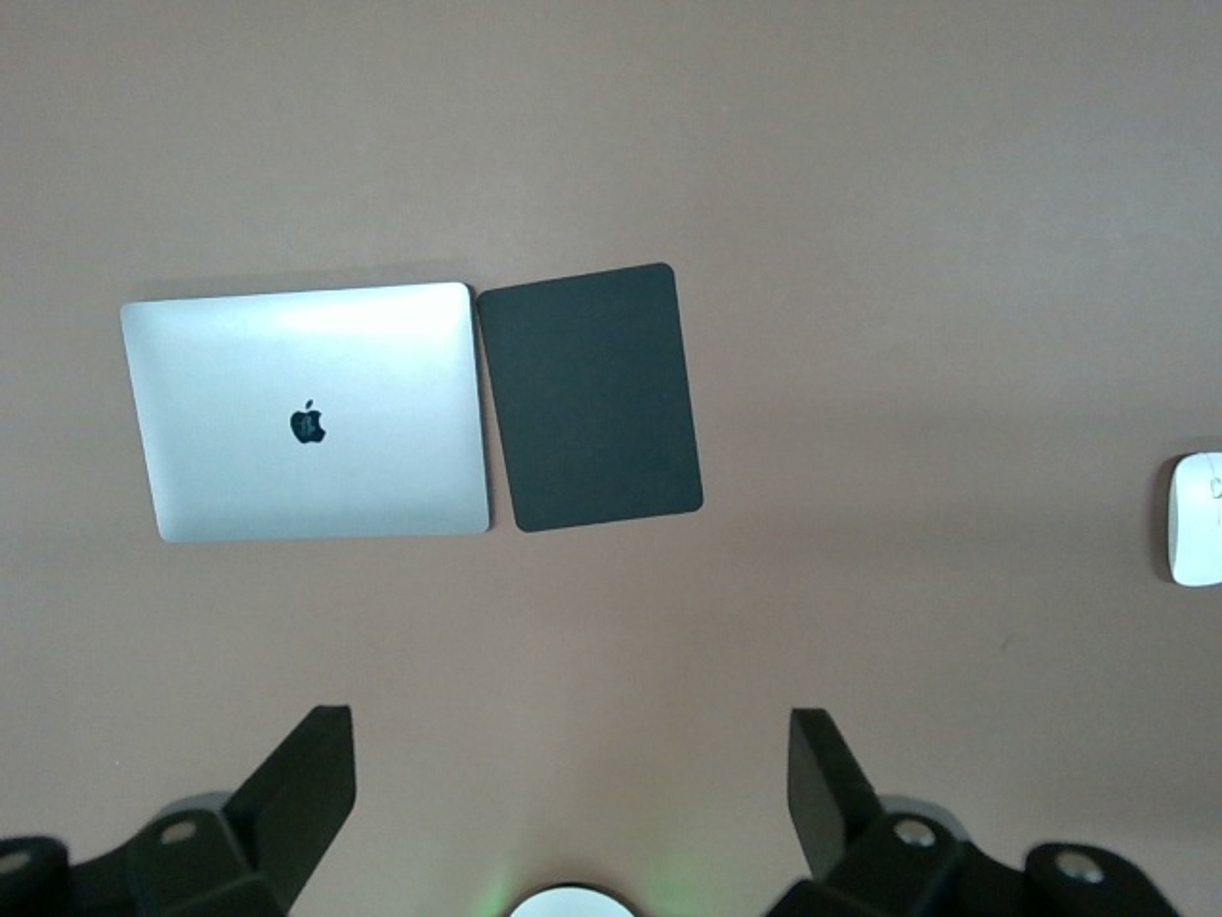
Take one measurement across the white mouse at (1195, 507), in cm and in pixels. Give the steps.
True size ~ 10.9 cm
Endpoints: (1195, 455), (1195, 585)
Size in pixels = 585 - 455 = 130 px
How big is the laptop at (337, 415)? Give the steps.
True size ~ 30.6 cm
Endpoints: (139, 428), (479, 406)
Size in pixels = sqrt((479 - 139)**2 + (428 - 406)**2) = 341 px
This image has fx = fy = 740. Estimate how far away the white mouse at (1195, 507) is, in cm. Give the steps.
Depth = focal length * true size / size in pixels = 740 * 10.9 / 130 = 62.0 cm
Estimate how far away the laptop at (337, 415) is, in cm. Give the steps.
Depth = focal length * true size / size in pixels = 740 * 30.6 / 341 = 66.4 cm
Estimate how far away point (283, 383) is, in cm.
62.7
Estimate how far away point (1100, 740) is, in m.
0.655
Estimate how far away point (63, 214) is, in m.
0.619
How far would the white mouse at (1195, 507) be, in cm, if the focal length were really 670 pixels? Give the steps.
Depth = focal length * true size / size in pixels = 670 * 10.9 / 130 = 56.2 cm
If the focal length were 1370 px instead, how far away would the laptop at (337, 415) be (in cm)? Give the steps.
Depth = focal length * true size / size in pixels = 1370 * 30.6 / 341 = 122.9 cm
